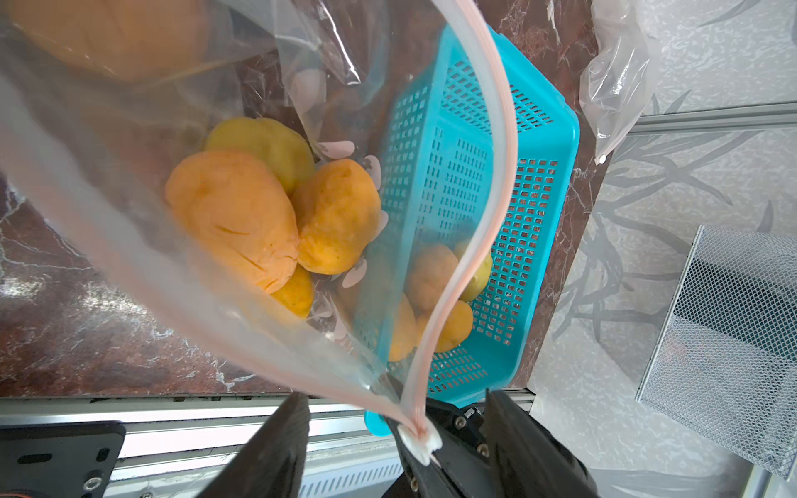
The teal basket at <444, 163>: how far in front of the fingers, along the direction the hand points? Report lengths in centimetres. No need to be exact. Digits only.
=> 32
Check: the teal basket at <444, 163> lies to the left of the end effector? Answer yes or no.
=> No
